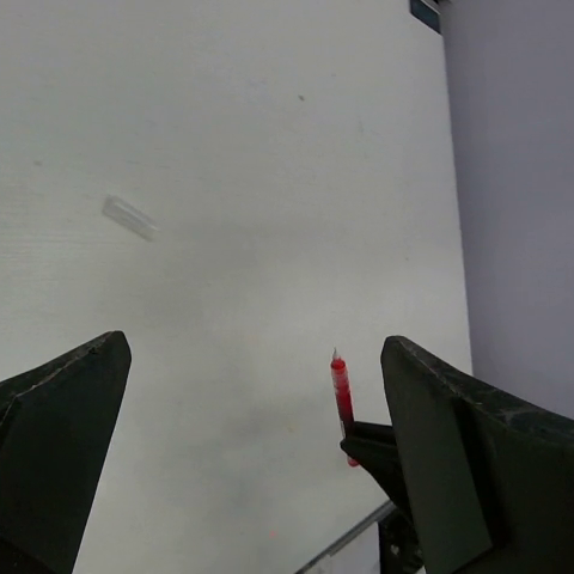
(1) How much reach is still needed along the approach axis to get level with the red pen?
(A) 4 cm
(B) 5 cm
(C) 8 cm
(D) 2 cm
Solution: B
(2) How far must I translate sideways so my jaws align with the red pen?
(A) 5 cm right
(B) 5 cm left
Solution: A
